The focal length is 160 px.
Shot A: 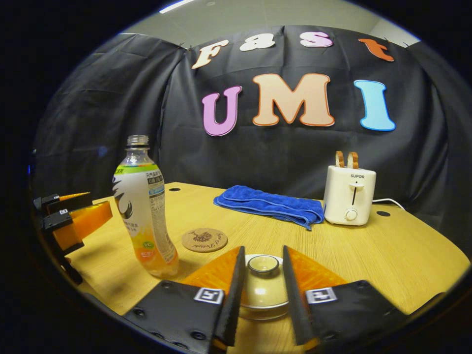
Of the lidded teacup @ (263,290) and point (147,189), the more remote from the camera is point (147,189).
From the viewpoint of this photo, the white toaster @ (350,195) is 303 millimetres away.
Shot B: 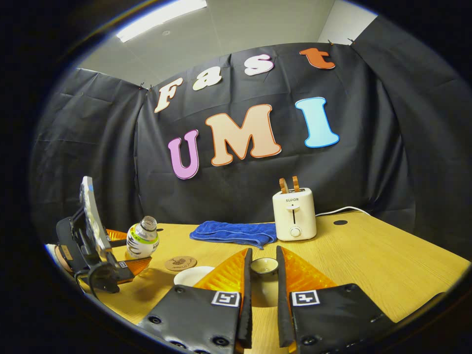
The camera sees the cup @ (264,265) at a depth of 111 millimetres.
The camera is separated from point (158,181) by 1065 millimetres.
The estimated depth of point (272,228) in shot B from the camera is 513 millimetres.
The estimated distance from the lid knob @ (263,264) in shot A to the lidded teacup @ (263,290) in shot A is 30 millimetres.
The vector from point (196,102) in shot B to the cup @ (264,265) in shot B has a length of 1193 millimetres.
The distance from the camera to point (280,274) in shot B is 85 millimetres.
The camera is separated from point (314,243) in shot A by 267 millimetres.
